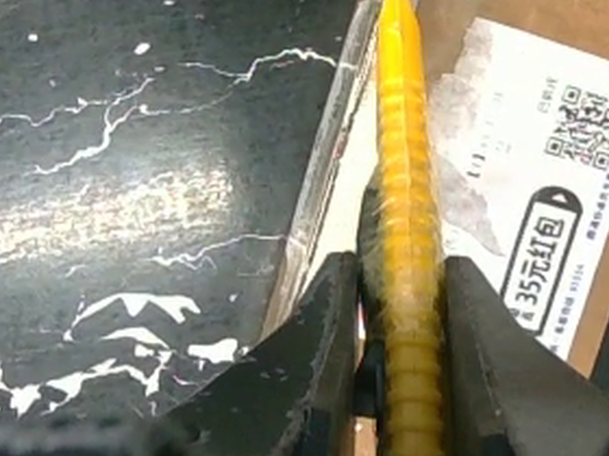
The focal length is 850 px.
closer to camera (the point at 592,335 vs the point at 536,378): The point at 536,378
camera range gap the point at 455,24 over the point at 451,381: 6.6cm
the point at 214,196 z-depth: 26.0cm
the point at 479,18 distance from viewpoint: 17.6cm
